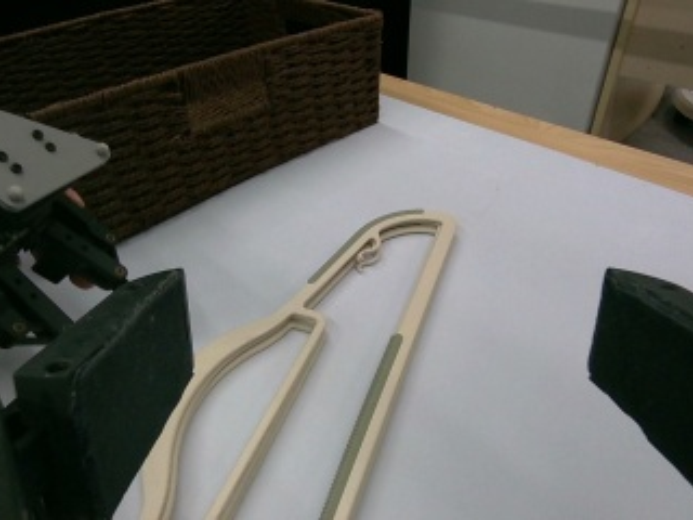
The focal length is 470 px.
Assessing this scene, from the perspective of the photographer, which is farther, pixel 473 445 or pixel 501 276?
pixel 501 276

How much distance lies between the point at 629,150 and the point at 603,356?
49.7 cm

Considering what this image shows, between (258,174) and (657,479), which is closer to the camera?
(657,479)

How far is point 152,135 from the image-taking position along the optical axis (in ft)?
1.244

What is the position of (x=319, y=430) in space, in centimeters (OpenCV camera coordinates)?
(-1.5, 9.5, 26.2)

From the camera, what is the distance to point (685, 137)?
5.324 feet

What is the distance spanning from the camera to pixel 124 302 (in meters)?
0.081

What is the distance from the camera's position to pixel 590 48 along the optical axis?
1.309 meters

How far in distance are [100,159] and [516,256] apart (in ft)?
0.935

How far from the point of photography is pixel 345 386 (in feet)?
0.925

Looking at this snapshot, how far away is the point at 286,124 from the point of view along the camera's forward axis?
1.523ft

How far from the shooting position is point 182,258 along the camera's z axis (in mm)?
385

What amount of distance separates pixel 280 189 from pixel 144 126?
132mm

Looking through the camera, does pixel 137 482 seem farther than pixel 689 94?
No

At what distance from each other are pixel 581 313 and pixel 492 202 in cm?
13.6

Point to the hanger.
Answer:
(432, 282)

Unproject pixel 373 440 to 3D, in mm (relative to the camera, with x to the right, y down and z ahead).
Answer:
(14, 95, 248)

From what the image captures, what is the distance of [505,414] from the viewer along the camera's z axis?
261 millimetres

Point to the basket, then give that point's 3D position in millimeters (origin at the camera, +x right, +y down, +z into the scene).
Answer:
(215, 98), at (-111, -137, 400)
